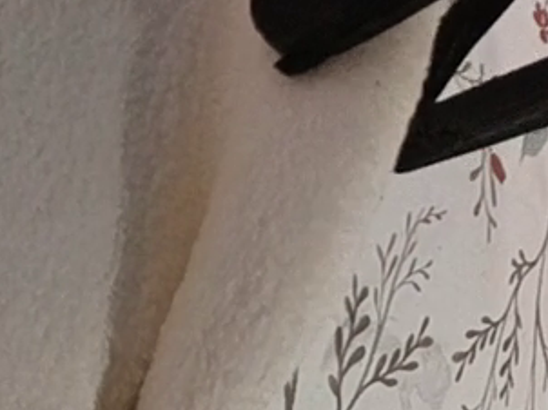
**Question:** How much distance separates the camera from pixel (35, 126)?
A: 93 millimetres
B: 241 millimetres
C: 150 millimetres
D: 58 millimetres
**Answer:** A

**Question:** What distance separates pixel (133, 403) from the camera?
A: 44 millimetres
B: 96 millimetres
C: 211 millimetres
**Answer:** B

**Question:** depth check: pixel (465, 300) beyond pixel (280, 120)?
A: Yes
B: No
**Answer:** A

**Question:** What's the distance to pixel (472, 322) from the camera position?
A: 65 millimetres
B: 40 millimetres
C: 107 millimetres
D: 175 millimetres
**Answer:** D

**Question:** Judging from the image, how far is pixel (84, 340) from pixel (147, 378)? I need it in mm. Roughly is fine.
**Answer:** 12 millimetres.

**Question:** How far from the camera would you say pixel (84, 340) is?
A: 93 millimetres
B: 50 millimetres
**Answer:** A

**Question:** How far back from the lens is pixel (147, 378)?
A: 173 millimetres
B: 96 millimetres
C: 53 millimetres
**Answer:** B

